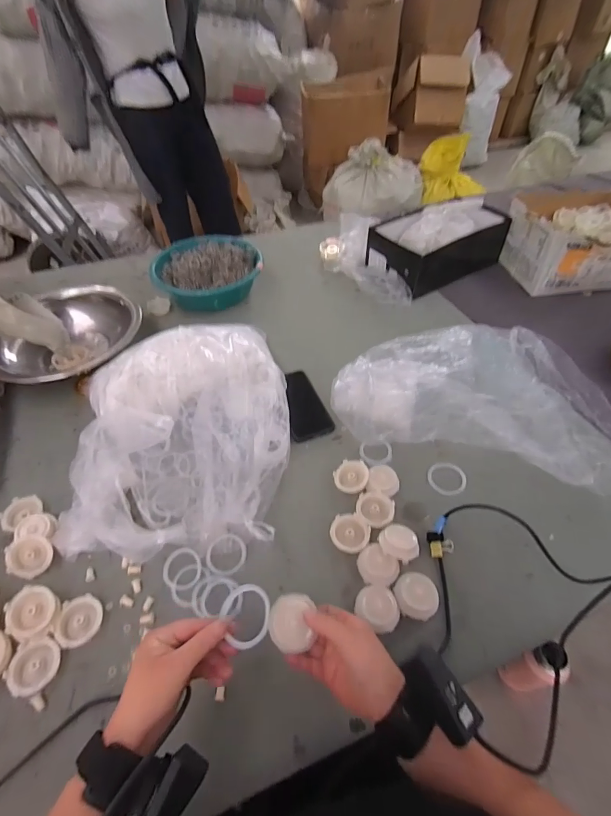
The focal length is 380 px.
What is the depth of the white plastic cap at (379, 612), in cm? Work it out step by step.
Endpoints: (377, 585), (377, 634)
True size ≈ 6.1 cm
Size in the image = 634 − 585 = 49 px
Distance from the camera = focal length × true size / size in the image = 380 × 6.1 / 49 = 47.3 cm
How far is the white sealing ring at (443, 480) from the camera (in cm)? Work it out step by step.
Endpoints: (427, 479), (467, 479)
True size ≈ 6.4 cm
Size in the image = 467 − 427 = 40 px
Distance from the camera = focal length × true size / size in the image = 380 × 6.4 / 40 = 60.8 cm
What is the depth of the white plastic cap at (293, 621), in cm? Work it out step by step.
Endpoints: (293, 593), (293, 654)
True size ≈ 6.4 cm
Size in the image = 654 − 593 = 61 px
Distance from the camera = focal length × true size / size in the image = 380 × 6.4 / 61 = 39.9 cm
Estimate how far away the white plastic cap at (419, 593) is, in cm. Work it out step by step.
Endpoints: (416, 572), (416, 620)
True size ≈ 6.2 cm
Size in the image = 620 − 572 = 48 px
Distance from the camera = focal length × true size / size in the image = 380 × 6.2 / 48 = 49.1 cm
